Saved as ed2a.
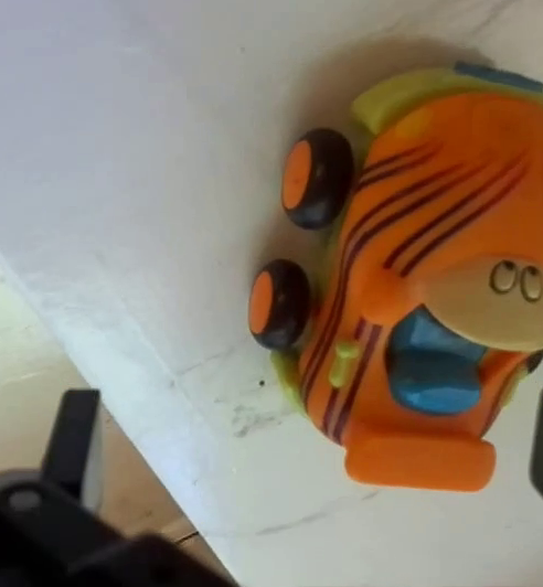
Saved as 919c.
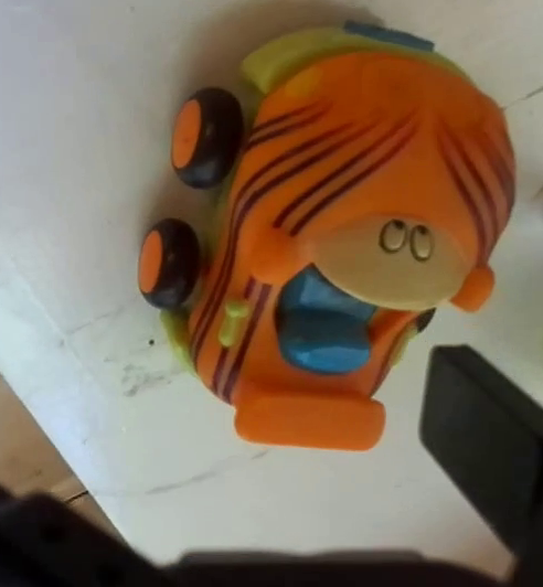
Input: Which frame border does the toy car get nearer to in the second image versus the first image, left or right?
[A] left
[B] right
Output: [A] left
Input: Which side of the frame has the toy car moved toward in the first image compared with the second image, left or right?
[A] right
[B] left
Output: [A] right
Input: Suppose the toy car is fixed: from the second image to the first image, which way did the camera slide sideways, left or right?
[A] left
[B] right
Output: [A] left
